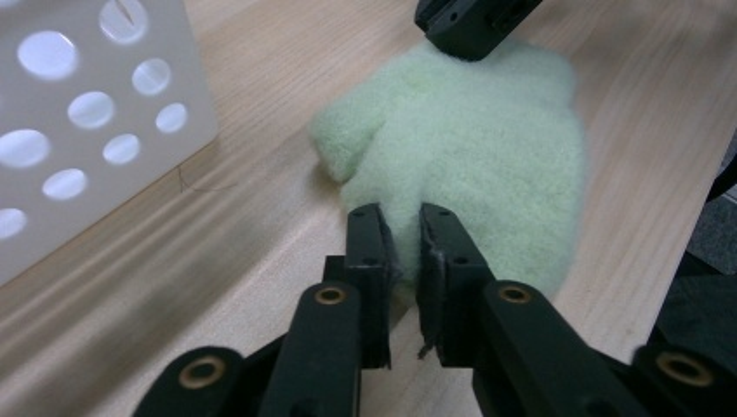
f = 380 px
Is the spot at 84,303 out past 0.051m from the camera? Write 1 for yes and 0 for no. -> 1
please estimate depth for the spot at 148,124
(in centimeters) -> ~9.7cm
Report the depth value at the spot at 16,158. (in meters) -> ~0.077m
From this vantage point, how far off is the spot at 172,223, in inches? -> ~4.4in
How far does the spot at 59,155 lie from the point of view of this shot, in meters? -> ~0.084m
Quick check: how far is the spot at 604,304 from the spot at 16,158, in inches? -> ~6.2in
